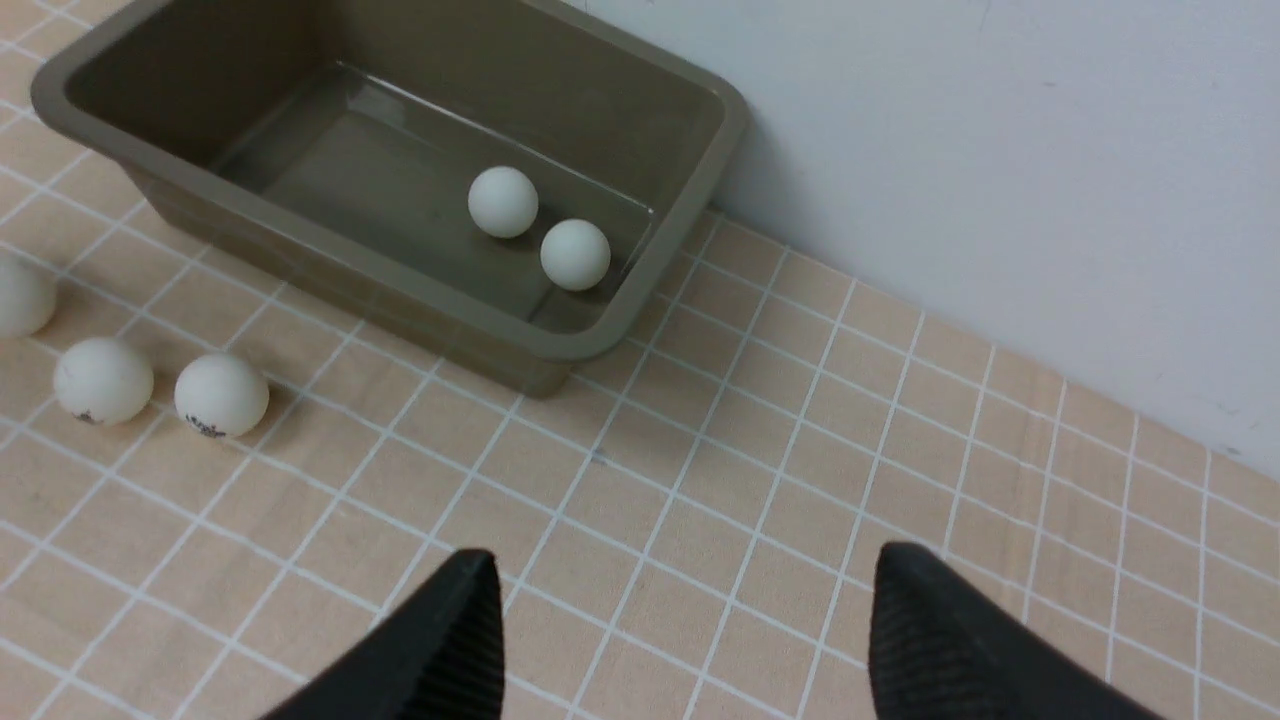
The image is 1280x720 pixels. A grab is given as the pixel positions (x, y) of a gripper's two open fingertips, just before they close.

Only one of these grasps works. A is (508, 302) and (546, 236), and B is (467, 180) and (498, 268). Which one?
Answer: B

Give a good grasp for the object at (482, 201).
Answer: [[452, 215], [552, 226]]

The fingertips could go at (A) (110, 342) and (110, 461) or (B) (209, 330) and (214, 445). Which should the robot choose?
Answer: A

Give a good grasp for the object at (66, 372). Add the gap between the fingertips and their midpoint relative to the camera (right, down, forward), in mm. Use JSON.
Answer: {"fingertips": [[30, 410], [193, 377]], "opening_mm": 70, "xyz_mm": [-262, 8, 437]}

